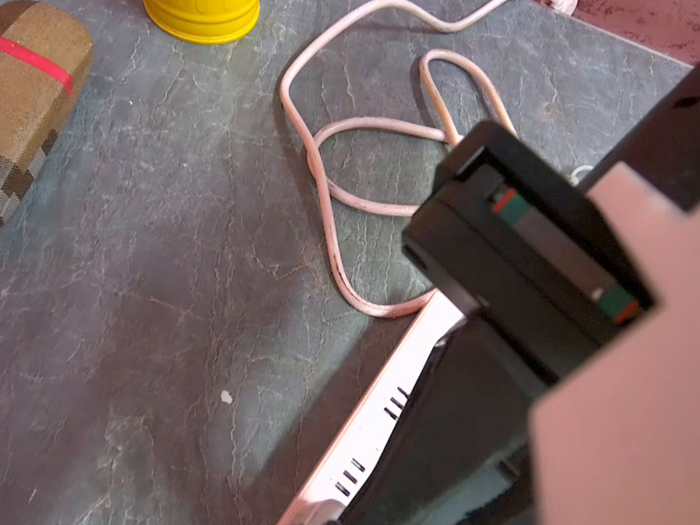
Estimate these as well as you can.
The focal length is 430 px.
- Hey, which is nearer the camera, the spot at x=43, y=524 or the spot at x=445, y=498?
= spot at x=445, y=498
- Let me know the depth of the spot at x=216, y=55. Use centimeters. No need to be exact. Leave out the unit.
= 34
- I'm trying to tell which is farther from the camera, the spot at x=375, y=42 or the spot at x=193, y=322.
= spot at x=375, y=42
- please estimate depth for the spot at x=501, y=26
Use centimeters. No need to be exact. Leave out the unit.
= 44
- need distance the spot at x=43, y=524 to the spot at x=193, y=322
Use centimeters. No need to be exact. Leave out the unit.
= 11
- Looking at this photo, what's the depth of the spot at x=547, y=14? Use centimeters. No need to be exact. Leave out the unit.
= 47
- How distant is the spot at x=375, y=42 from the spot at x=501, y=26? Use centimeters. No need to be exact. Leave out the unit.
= 14
